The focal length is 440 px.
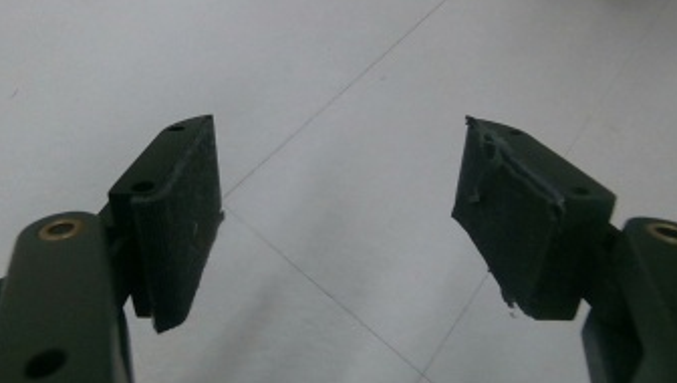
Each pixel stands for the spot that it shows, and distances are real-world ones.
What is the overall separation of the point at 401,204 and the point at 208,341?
86 millimetres

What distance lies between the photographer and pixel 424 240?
165 millimetres

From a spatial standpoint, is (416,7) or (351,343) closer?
(351,343)

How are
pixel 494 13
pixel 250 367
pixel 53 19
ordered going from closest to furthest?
pixel 250 367 < pixel 53 19 < pixel 494 13

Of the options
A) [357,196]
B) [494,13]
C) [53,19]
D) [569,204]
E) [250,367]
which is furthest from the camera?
[494,13]

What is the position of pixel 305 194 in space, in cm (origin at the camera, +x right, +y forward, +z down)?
(-1.3, 16.8, 0.1)

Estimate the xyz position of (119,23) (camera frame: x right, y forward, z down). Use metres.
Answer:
(-0.104, 0.199, -0.080)

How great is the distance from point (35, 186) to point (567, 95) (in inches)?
9.08

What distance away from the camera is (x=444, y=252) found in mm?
163

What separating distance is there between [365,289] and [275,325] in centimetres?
3.3

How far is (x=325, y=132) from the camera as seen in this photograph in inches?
7.20

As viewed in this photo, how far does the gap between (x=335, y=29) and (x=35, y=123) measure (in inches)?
5.50

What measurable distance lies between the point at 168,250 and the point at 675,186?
20.8 cm

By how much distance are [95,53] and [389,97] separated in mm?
134

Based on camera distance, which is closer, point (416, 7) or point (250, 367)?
point (250, 367)

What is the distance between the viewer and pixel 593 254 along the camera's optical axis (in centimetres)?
8.1

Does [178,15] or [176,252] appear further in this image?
[178,15]

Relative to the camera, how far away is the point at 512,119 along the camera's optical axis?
199 mm

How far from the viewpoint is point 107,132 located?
0.170 m

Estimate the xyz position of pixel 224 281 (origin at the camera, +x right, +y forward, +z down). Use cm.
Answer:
(-3.9, 14.7, 3.1)

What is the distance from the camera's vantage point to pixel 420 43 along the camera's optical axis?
0.707 ft

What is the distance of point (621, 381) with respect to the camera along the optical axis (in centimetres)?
6.8

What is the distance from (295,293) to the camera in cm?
14.9
